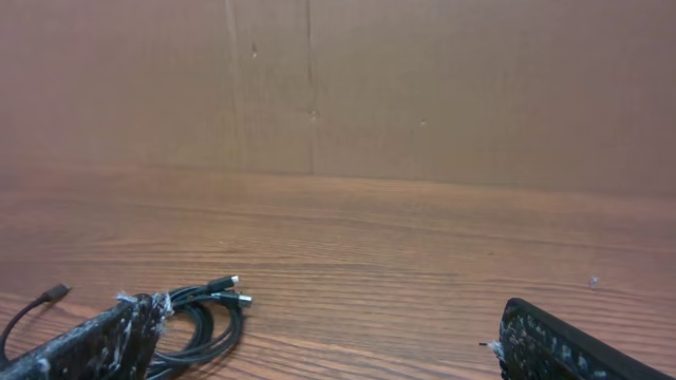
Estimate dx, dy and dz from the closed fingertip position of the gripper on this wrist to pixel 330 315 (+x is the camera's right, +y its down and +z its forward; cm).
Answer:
(-0.5, 9.1, 24.5)

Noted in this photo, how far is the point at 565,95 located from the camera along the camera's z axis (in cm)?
53.0

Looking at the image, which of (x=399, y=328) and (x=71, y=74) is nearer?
(x=399, y=328)

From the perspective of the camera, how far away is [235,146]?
0.672 meters

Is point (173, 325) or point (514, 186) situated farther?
point (514, 186)

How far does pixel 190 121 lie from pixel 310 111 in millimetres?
243

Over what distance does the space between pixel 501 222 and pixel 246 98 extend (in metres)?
0.476

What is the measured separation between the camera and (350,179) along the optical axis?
0.638 metres

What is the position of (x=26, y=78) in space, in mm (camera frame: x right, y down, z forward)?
(-629, -224, 694)

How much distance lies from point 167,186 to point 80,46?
31.9 centimetres

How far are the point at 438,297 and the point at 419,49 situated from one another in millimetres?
383

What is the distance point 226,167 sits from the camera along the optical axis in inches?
27.34

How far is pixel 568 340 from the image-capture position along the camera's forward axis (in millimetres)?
70

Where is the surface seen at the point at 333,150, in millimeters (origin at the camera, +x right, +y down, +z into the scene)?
(-3, -71, 639)

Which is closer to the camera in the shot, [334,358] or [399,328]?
[334,358]

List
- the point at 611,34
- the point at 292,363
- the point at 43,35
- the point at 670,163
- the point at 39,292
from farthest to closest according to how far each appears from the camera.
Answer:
the point at 43,35, the point at 670,163, the point at 611,34, the point at 39,292, the point at 292,363

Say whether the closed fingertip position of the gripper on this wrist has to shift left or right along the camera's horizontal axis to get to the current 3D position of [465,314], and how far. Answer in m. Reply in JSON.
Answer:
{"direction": "right", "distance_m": 0.129}

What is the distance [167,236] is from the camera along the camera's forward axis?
1.557 feet

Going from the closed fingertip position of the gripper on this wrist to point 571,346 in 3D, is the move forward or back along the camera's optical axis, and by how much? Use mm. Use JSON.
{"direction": "back", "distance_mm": 26}

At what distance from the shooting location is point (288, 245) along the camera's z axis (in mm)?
450

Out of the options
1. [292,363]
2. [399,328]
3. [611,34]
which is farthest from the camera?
[611,34]

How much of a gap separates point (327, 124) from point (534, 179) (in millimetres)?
376

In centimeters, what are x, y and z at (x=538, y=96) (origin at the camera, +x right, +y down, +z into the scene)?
(32.2, -14.5, 53.8)

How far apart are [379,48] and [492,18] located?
171 millimetres

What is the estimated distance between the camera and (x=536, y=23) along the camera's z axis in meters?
0.498

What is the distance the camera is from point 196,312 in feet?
1.085

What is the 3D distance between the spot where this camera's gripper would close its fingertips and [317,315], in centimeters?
26.2
